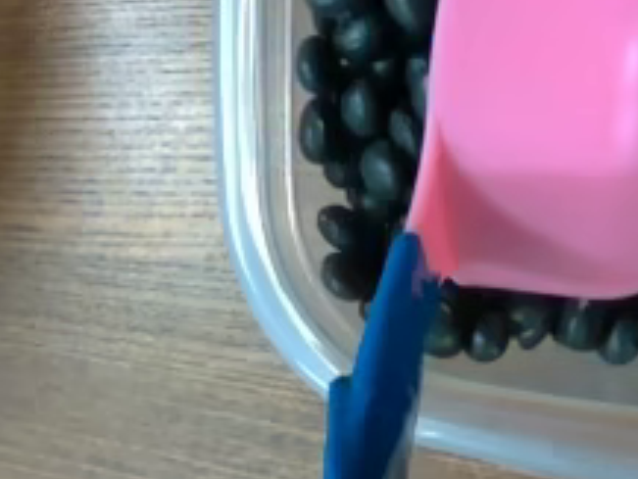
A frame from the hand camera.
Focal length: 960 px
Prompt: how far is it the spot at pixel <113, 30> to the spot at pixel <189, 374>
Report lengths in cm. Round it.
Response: It comes to 9 cm.

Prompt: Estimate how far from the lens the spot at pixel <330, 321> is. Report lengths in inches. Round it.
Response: Roughly 6 in from the viewpoint.

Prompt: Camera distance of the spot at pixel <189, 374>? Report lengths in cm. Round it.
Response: I'd say 25 cm.

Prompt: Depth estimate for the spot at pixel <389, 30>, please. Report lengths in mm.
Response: Somewhere near 146 mm.

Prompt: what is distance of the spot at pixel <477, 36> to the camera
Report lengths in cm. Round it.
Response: Its depth is about 12 cm.

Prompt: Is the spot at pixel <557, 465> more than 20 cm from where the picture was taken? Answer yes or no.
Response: No.

